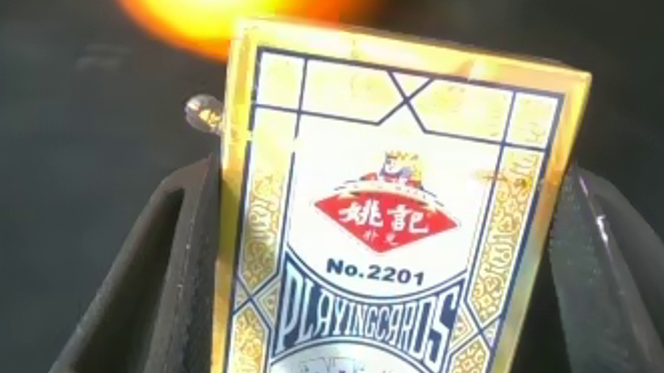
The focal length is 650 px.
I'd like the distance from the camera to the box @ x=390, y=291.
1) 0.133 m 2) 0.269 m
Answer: 1)
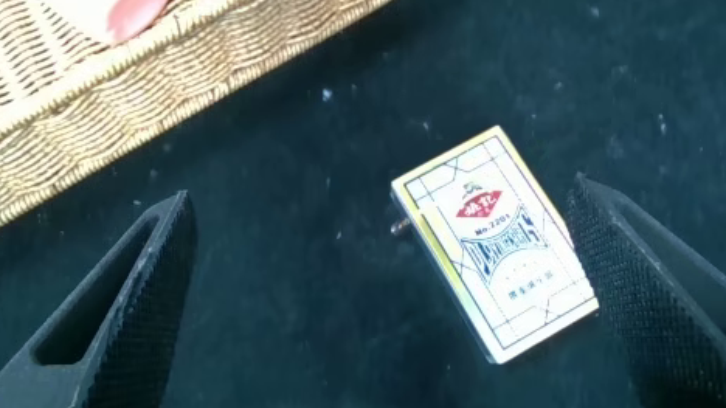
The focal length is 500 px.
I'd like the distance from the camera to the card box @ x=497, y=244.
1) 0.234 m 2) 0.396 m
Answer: 1)
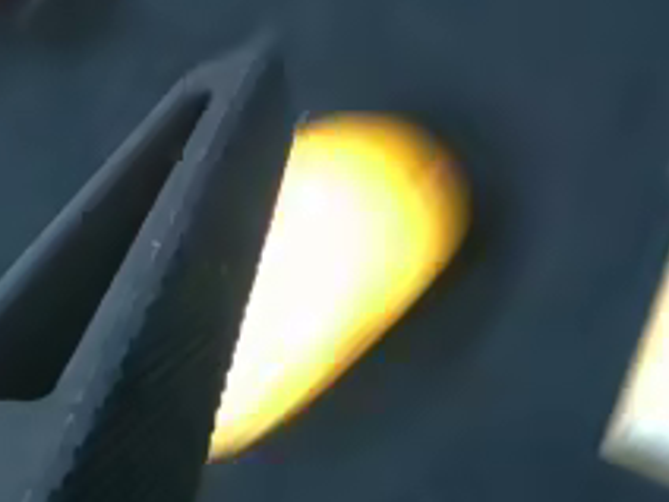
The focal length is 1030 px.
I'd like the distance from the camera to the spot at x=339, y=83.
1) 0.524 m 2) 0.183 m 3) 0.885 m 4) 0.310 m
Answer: 4)
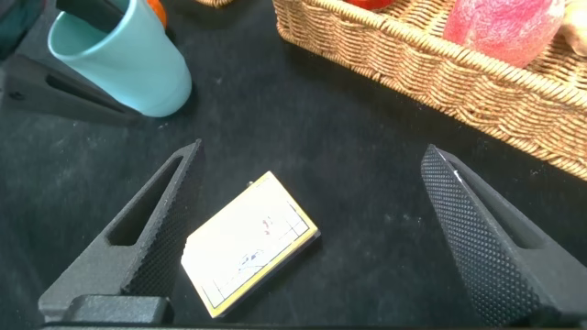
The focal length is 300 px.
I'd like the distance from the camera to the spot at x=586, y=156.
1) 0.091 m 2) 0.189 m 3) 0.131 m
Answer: 2)
